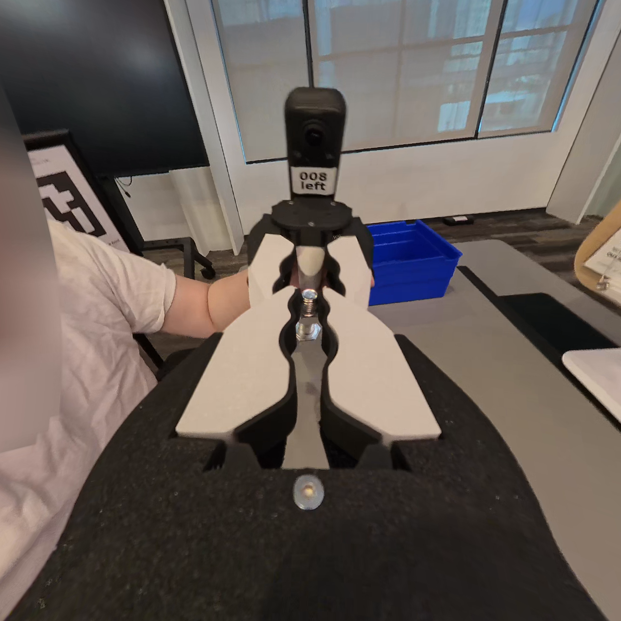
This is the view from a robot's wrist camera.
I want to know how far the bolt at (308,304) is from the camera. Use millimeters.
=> About 132 millimeters from the camera.
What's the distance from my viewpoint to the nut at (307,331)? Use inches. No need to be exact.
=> Maybe 6 inches.
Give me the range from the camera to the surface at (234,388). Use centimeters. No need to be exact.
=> About 7 centimeters.
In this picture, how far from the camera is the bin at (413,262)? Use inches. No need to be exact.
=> Roughly 19 inches from the viewpoint.
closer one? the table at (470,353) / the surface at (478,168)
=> Should be the table at (470,353).
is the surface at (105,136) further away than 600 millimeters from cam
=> Yes
